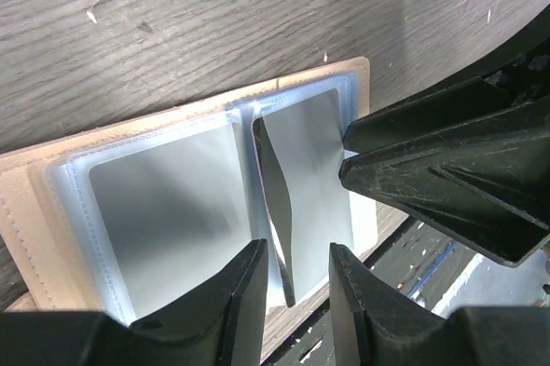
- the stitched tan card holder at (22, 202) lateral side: left
